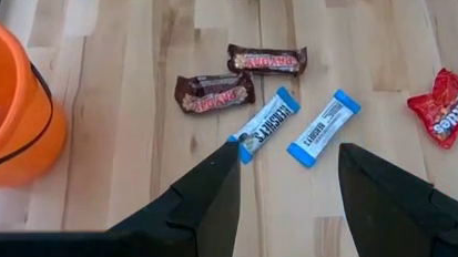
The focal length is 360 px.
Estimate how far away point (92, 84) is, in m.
0.443
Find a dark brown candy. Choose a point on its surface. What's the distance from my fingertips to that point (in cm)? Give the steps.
Where the fingertips would meet: at (291, 158), depth ≈ 11.0 cm
Dark brown candy: at (206, 92), depth ≈ 41.7 cm
Forward = object depth − fingertip depth = 41.7 − 11.0 = 30.7 cm
Right of the fingertips ≈ -7.0 cm
Down from the fingertips ≈ -2.2 cm
Total distance = √(forward² + right² + down²) = √(30.7² + (-7.0)² + (-2.2)²) = 31.6 cm
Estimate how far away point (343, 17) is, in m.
0.471
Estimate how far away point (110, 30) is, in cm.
47.1
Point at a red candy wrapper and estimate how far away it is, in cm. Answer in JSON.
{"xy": [448, 108], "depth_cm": 40.0}
